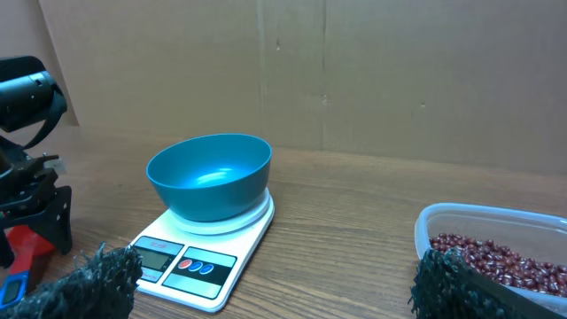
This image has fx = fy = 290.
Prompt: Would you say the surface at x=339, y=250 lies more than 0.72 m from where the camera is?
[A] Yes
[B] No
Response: B

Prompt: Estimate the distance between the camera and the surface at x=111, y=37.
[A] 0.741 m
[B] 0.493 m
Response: A

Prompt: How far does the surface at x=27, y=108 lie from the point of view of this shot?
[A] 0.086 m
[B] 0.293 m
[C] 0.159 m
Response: B

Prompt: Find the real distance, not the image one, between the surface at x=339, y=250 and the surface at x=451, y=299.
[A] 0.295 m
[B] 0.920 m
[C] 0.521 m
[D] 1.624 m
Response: A

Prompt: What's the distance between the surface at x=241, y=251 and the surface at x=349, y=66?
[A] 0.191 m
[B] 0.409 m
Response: B

